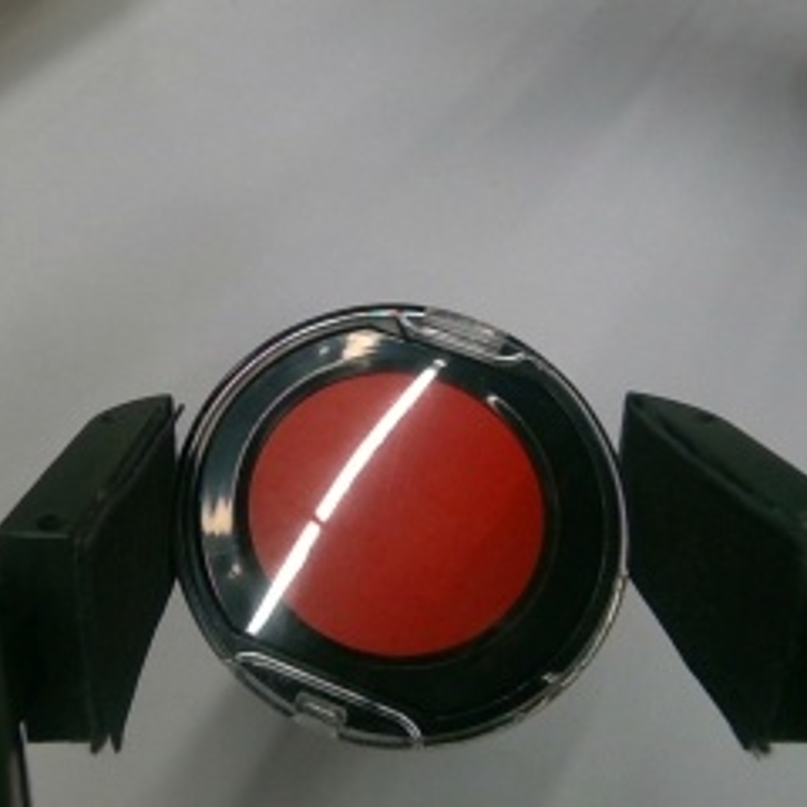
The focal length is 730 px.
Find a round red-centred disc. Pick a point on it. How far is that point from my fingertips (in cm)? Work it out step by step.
Where the fingertips would meet: at (383, 451), depth ≈ 11.4 cm
Round red-centred disc: at (395, 512), depth ≈ 8.2 cm
Forward = object depth - fingertip depth = 8.2 - 11.4 = -3.2 cm
Right of the fingertips ≈ -0.1 cm
Down from the fingertips ≈ 0.5 cm
Total distance = sqrt(forward^2 + right^2 + down^2) = sqrt((-3.2)^2 + (-0.1)^2 + 0.5^2) = 3.2 cm
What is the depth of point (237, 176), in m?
0.225
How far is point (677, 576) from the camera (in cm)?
8.4
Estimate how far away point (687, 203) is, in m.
0.223
